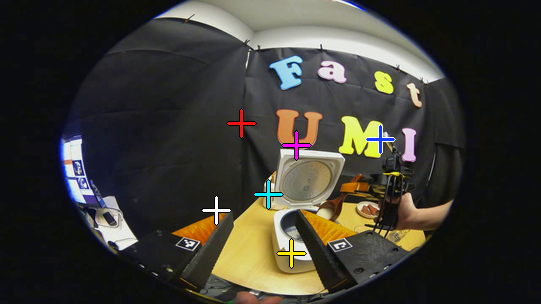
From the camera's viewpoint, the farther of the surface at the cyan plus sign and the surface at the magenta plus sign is the surface at the magenta plus sign.
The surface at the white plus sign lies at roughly 0.800 m from the camera.
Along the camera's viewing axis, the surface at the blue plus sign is 0.712 m out.
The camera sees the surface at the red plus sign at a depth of 0.930 m.
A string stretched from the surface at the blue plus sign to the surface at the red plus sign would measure 1.016 m.
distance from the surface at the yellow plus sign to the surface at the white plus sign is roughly 0.737 m
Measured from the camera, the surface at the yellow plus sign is 0.220 m away.
